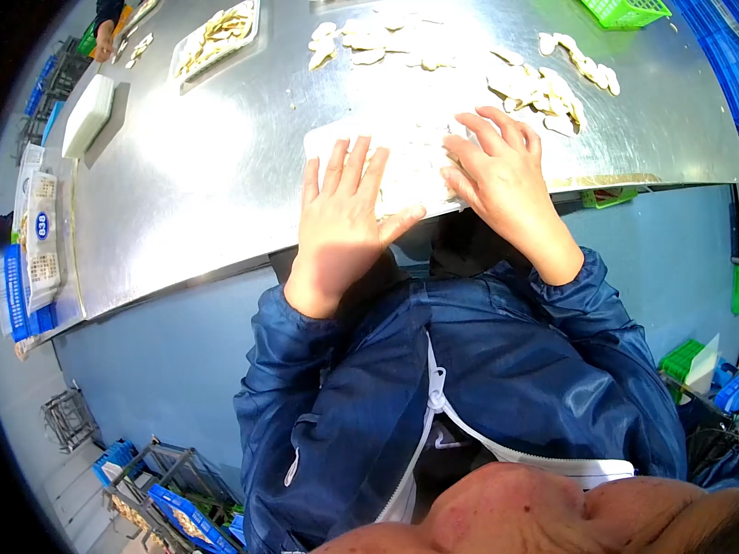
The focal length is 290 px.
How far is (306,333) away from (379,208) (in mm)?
168

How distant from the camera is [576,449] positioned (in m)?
0.098

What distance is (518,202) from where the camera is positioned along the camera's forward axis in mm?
236

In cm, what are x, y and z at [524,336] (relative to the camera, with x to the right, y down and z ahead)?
(12.2, 4.9, 19.9)

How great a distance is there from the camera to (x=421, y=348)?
0.214m

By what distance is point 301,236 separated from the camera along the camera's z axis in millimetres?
298

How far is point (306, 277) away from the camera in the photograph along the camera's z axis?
0.277 m

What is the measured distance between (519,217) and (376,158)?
0.169m

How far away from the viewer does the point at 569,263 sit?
237 millimetres

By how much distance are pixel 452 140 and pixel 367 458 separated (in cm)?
30.0

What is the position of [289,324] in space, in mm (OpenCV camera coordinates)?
(-82, 48, 278)

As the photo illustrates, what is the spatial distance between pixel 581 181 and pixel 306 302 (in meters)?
0.386

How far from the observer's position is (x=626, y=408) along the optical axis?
0.387 ft

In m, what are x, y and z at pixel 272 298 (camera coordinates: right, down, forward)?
(-0.108, 0.023, 0.302)

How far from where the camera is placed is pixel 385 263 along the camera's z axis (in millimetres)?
468

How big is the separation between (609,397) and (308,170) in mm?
361

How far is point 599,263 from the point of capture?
23.2 centimetres
